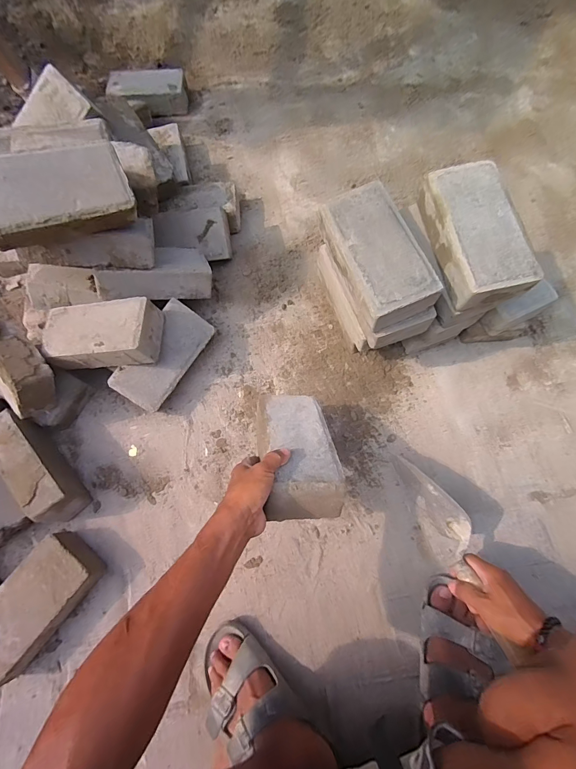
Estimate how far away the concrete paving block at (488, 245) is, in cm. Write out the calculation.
Endpoints: (452, 166), (501, 302)
True size ≈ 21.8 cm
Size in pixels = √((501 − 452)² + (302 − 166)²) = 145 px
Focal length ≈ 340 px
Distance from the camera = focal length × true size ÷ size in pixels = 340 × 21.8 ÷ 145 = 51.1 cm
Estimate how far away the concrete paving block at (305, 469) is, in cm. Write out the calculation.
Endpoints: (294, 396), (307, 519)
True size ≈ 18.8 cm
Size in pixels = √((307 − 294)² + (519 − 396)²) = 124 px
Distance from the camera = focal length × true size ÷ size in pixels = 340 × 18.8 ÷ 124 = 51.5 cm
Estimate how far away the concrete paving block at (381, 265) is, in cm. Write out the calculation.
Endpoints: (348, 192), (410, 317)
True size ≈ 21.3 cm
Size in pixels = √((410 − 348)² + (317 − 192)²) = 140 px
Distance from the camera = focal length × true size ÷ size in pixels = 340 × 21.3 ÷ 140 = 51.7 cm
